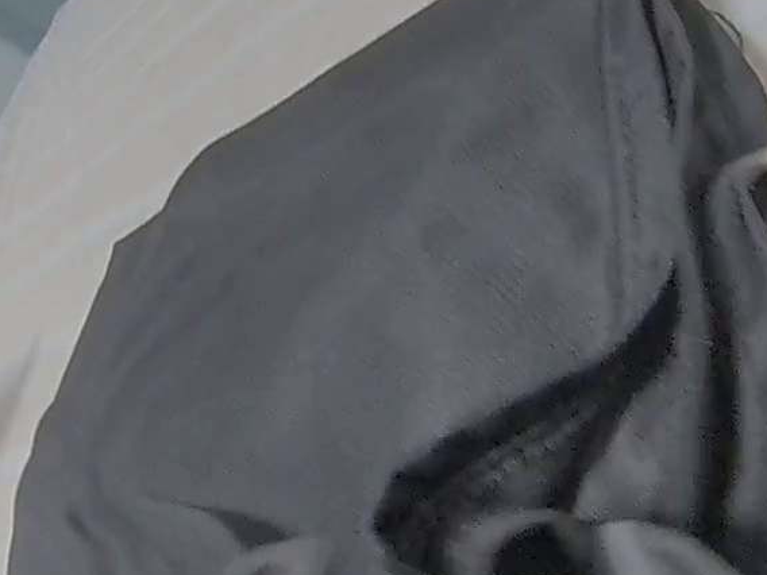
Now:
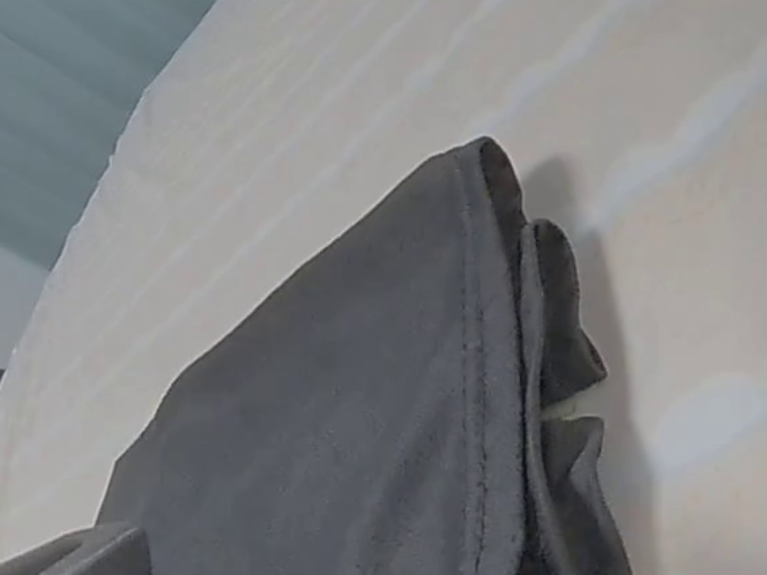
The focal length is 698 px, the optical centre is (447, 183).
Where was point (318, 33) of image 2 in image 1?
out of view
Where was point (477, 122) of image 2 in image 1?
out of view
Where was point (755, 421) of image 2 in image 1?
out of view
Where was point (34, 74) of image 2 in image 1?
out of view
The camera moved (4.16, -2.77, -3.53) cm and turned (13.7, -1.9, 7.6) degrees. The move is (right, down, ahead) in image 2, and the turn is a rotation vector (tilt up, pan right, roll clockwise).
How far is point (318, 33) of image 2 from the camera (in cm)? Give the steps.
In image 1: out of view, so can't triangulate
Depth by eye ~ 56.6 cm
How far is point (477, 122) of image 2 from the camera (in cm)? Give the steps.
In image 1: out of view, so can't triangulate
Depth by eye ~ 28.0 cm
